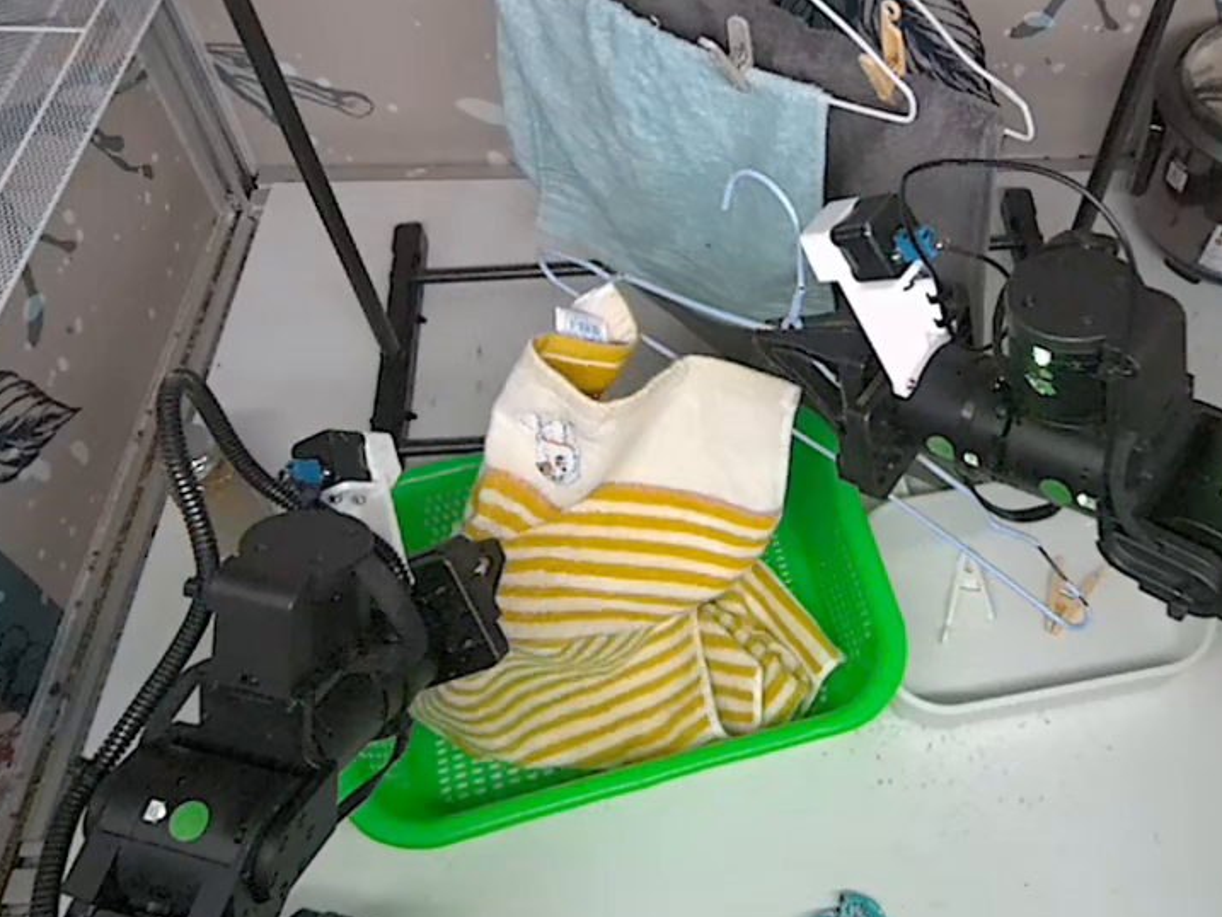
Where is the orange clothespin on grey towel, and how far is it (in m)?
(888, 28), 0.744 m
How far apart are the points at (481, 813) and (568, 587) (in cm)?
14.8
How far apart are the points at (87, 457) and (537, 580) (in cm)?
51.4
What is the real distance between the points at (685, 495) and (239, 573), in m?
0.311
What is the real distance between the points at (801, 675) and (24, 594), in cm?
59.7
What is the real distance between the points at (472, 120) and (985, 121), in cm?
66.3
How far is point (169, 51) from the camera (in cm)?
113.7
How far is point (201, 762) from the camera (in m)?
0.528
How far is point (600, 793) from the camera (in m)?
0.759
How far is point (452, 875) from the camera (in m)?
0.826
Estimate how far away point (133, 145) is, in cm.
111.2
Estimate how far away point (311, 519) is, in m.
0.578
